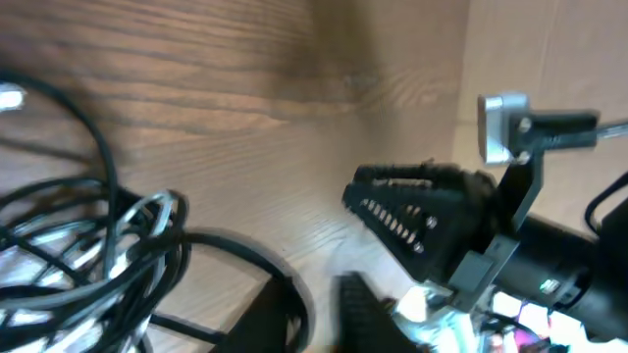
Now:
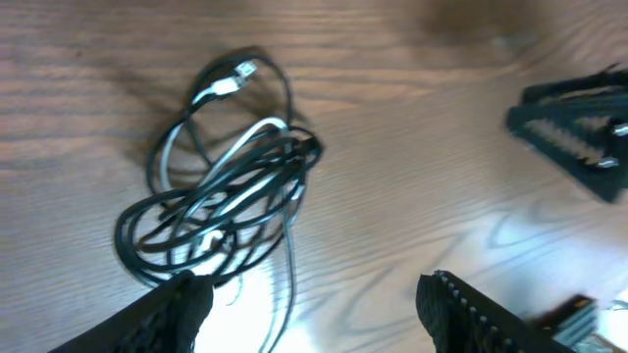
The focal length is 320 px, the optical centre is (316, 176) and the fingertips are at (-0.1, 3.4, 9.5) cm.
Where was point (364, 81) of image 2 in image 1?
[209, 107]
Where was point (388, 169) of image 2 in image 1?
[231, 210]
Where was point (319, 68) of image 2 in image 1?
[149, 84]
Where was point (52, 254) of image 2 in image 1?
out of view
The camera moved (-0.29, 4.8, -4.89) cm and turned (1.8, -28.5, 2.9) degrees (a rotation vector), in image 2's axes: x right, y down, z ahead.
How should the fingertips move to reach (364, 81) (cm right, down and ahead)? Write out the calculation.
Same point in image 1: (209, 107)
Lens distortion: small
Without the rotation = (209, 107) rotated by (-1.8, 28.5, -2.9) degrees = (370, 121)
Parallax in y = 121 - 81 = 40 px
Pixels from centre = 121 - 176 = -55 px
Depth = (focal length * move down - pixels from centre * move ahead) / parallax = (320 * 4.8 - (-55) * (-4.89)) / 40 = (1536 - 268.95) / 40 = 1267.05 / 40 = 31.7 cm
Right of the camera = (x - centre x) * depth / focal length = (364 - 316) * 31.7 / 320 = 4.8 cm
Down from the camera = (y - centre y) * depth / focal length = (81 - 176) * 31.7 / 320 = -9.4 cm
From the fingertips = (right, down, depth) - fingertips = (4.8, -9.4, 31.7) - (-0.1, 3.4, 9.5) = (4.9, -12.8, 22.2) cm
Between the fingers? no
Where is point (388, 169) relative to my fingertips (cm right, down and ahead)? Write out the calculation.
Same point in image 1: (231, 210)
Lens distortion: small
Without the rotation = (231, 210) rotated by (-1.8, 28.5, -2.9) degrees = (396, 220)
Parallax in y = 220 - 169 = 51 px
Pixels from centre = 220 - 176 = 44 px
Depth = (focal length * move down - pixels from centre * move ahead) / parallax = (320 * 4.8 - 44 * (-4.89)) / 51 = (1536 - (-215.16)) / 51 = 1751.16 / 51 = 34.3 cm
Right of the camera = (x - centre x) * depth / focal length = (388 - 316) * 34.3 / 320 = 7.7 cm
Down from the camera = (y - centre y) * depth / focal length = (169 - 176) * 34.3 / 320 = -0.8 cm
From the fingertips = (right, down, depth) - fingertips = (7.7, -0.8, 34.3) - (-0.1, 3.4, 9.5) = (7.8, -4.2, 24.8) cm
Between the fingers? no
